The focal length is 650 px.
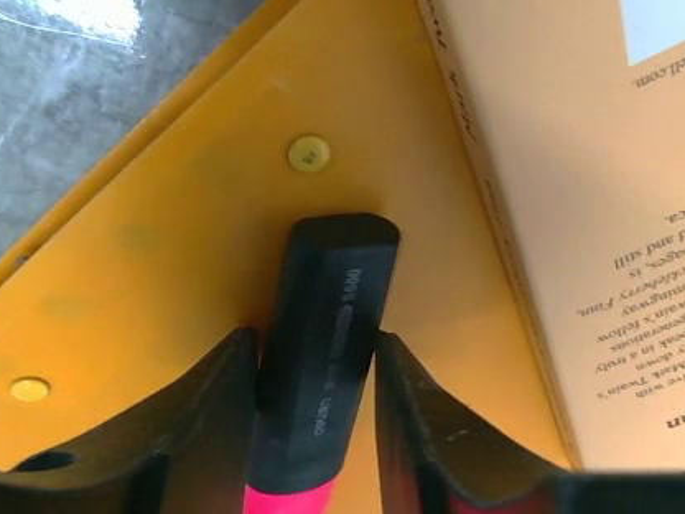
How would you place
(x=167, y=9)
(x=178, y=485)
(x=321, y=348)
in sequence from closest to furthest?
(x=178, y=485) < (x=167, y=9) < (x=321, y=348)

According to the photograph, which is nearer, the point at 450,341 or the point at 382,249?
the point at 382,249

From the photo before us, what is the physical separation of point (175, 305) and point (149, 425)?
0.175 feet

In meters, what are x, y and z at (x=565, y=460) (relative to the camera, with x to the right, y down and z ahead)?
(0.068, 0.062, 0.194)

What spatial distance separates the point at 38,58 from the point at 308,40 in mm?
49

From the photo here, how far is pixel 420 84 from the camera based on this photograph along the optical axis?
0.12 metres

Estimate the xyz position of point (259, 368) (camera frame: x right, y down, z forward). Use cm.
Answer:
(-1.9, 2.5, 14.4)

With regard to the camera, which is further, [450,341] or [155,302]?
[450,341]

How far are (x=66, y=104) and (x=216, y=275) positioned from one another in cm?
4.4

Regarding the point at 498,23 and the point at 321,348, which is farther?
the point at 321,348

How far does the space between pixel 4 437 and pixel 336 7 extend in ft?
0.42

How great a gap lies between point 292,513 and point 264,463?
19mm

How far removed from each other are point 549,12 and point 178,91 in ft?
0.22

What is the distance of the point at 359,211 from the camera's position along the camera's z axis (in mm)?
132

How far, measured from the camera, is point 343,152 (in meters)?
0.12

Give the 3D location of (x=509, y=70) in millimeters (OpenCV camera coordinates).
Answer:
(26, -29, 99)

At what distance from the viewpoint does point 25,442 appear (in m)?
0.16

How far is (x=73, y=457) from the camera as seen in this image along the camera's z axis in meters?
0.07

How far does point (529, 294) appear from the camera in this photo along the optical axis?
132mm

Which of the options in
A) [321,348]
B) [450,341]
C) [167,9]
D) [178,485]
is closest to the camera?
[178,485]

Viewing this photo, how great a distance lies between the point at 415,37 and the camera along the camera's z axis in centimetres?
11.3

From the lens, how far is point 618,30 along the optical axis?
97mm

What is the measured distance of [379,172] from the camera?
0.13 meters
